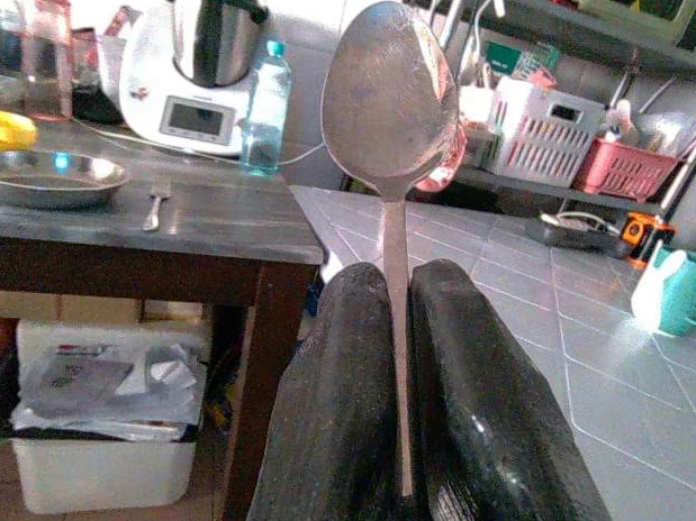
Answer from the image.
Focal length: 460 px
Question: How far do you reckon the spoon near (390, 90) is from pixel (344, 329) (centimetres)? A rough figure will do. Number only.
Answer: 8

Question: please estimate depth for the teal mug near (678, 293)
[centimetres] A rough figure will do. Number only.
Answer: 53

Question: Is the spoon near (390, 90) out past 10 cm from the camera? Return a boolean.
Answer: True

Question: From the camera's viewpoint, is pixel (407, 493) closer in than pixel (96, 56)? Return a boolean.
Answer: True

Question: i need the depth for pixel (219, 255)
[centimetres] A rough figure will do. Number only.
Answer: 52

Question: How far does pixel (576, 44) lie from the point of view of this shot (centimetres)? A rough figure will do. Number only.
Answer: 109

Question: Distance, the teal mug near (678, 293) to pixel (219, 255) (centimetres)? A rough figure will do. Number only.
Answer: 54

